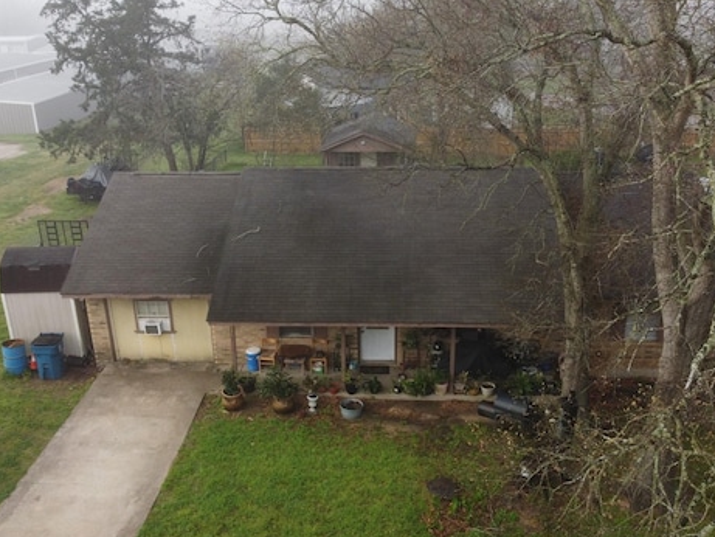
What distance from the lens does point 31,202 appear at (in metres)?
30.6

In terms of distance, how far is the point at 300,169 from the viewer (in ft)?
59.8

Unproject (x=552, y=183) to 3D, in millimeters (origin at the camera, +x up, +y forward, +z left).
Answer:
(1514, 12500, -3524)

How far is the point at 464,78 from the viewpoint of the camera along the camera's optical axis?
11.7 meters

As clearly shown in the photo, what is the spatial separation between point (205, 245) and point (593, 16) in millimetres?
9765

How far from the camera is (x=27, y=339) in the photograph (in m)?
17.0

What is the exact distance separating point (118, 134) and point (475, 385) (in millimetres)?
19053

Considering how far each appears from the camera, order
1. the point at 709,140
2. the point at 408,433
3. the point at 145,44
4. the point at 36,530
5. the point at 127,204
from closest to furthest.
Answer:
the point at 709,140, the point at 36,530, the point at 408,433, the point at 127,204, the point at 145,44

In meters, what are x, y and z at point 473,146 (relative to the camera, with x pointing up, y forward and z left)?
(4.33, 24.89, -4.16)

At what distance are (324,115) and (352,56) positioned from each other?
10.3 meters

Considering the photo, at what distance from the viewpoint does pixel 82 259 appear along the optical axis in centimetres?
1635

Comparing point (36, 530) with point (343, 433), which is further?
point (343, 433)

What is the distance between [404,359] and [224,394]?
4135 millimetres

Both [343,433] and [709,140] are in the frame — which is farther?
[343,433]

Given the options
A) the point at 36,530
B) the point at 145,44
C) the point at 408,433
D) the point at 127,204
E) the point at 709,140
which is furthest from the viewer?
the point at 145,44

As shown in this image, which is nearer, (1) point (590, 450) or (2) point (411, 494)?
(1) point (590, 450)

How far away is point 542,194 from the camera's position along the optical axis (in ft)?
55.0

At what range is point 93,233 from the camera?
1709 centimetres

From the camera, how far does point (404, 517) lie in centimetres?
1144

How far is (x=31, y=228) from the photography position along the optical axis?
27.1 m

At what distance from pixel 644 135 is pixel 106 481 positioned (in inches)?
462

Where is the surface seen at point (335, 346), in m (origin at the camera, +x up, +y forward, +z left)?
(-1.81, 15.82, 0.50)

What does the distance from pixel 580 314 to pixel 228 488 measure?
23.5 ft
